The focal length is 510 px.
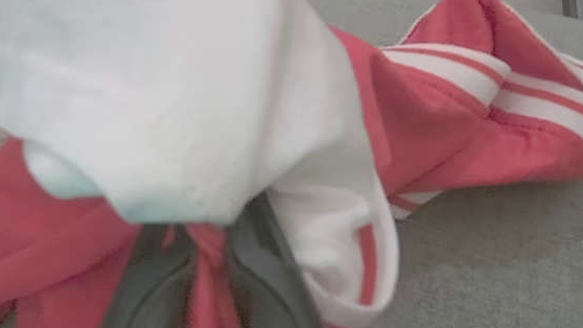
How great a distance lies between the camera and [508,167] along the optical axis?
18.0 centimetres

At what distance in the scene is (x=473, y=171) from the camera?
179mm

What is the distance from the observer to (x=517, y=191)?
21.0 centimetres

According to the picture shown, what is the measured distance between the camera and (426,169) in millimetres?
176

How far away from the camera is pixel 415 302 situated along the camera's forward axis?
0.568 ft

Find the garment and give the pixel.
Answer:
(158, 62)

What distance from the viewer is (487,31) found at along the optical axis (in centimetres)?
19.7

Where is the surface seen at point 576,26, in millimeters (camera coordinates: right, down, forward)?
(167, -82, 324)

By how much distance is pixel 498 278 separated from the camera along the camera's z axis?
0.181 m

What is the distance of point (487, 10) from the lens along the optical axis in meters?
0.197

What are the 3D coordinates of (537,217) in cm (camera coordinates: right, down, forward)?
(8.8, 1.9, 20.1)
